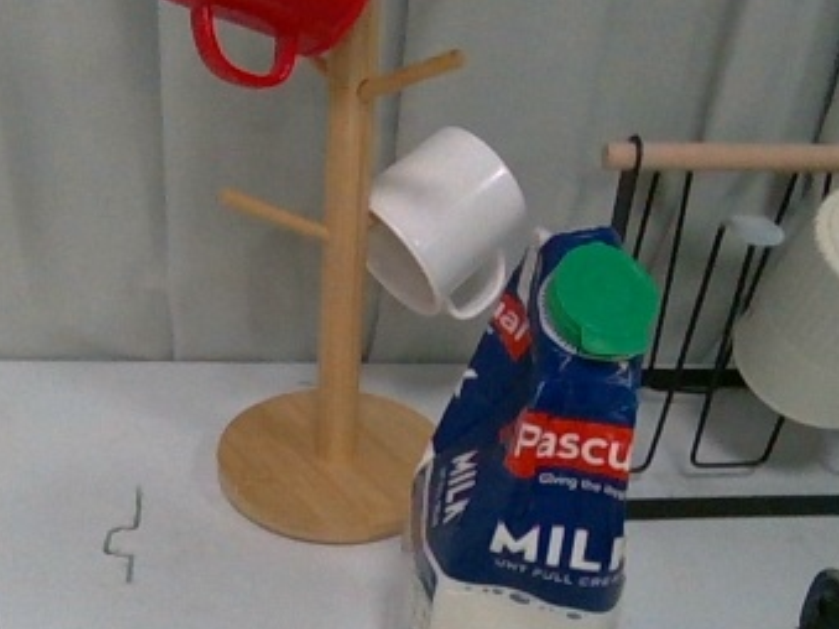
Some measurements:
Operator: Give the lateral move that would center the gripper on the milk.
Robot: right by 58mm
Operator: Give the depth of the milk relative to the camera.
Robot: about 289mm
